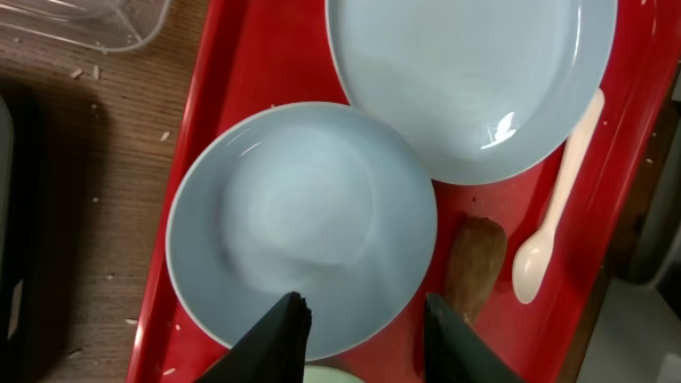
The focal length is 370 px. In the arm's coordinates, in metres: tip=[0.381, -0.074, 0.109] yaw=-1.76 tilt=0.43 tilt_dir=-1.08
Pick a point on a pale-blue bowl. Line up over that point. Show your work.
Pale-blue bowl: pixel (286, 225)
Going straight down, the gripper lands at: (292, 204)
Offset right in the picture ≈ -0.004 m
Offset up in the picture ≈ -0.012 m
Picture right, in the arm's axes = (cos(yaw), sin(yaw)) = (cos(-1.76), sin(-1.76)) = (-0.188, -0.982)
Picture up, in the arm's axes = (-sin(yaw), cos(yaw)) = (0.982, -0.188)
Move = offset right × picture right + offset up × picture up = -0.004 × (-0.188, -0.982) + (-0.012) × (0.982, -0.188) = (-0.011, 0.006) m
New position = tip + move = (0.381, -0.074) + (-0.011, 0.006) = (0.370, -0.068) m
Length of the move = √((-0.011)² + 0.006²) = 0.013 m
Already lined up (within 0.02 m)? 0.013 < 0.02, so yes
